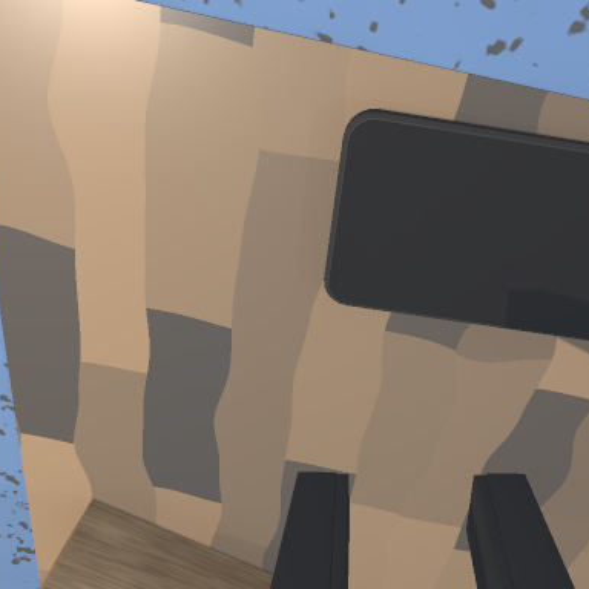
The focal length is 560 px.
(1) What's the distance from my viewpoint to the phone?
A: 19.8cm
B: 12.6cm
Solution: A
(2) how far forward along the tool axis is pixel (263,230) relative to the finger tips
A: 35.0cm
B: 20.1cm
C: 6.7cm
D: 11.6cm
Solution: D
(3) What would it take, sideways and vertically, for the arm to point at the phone?
A: left by 5.2cm, then up by 1.6cm
B: right by 5.2cm, then up by 1.6cm
Solution: B
(4) How far is it, along the gripper's heading, from the fingertips to pixel (11,171)?
A: 3.3cm
B: 22.3cm
C: 6.3cm
D: 11.8cm
Solution: D
(5) distance gripper fingertips→pixel (54,232)?
A: 80.9cm
B: 29.1cm
C: 17.4cm
D: 48.5cm
Solution: C
(6) Does the end effector have to travel left to line up with pixel (263,230)?
A: Yes
B: No
Solution: A
(7) L/R offset to pixel (11,171) from the tips?
A: left by 13.7cm
B: right by 13.7cm
Solution: A
